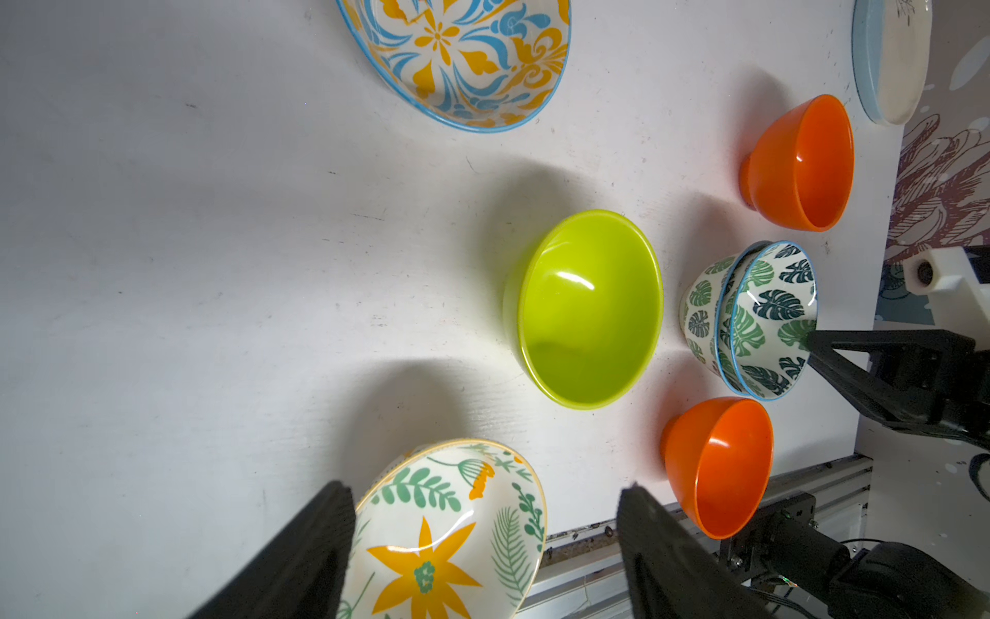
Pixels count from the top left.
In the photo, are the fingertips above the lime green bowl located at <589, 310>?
No.
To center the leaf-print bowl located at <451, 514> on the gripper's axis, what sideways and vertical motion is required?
The alignment correction needed for the leaf-print bowl located at <451, 514> in the gripper's frame is 1.0 inches left and 5.4 inches down.
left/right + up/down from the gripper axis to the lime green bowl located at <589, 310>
The sideways and vertical offset from the gripper's axis to the lime green bowl located at <589, 310> is 2.9 inches right and 1.2 inches down.
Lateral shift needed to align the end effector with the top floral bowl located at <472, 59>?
Roughly 0.4 inches left for the top floral bowl located at <472, 59>.
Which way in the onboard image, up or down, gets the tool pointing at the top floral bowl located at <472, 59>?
Go up to aim at the top floral bowl located at <472, 59>.
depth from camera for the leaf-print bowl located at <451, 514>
Maybe 9.2 inches.
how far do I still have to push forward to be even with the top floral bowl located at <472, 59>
About 7.4 inches, forward only.
